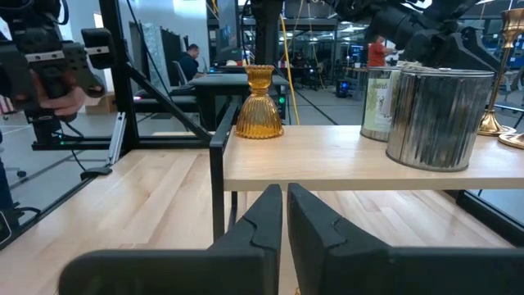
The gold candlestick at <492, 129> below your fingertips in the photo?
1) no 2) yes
1
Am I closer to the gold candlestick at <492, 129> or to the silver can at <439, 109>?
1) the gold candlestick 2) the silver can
2
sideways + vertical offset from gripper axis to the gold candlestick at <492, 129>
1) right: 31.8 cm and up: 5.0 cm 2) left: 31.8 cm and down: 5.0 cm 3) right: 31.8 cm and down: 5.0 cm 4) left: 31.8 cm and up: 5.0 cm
3
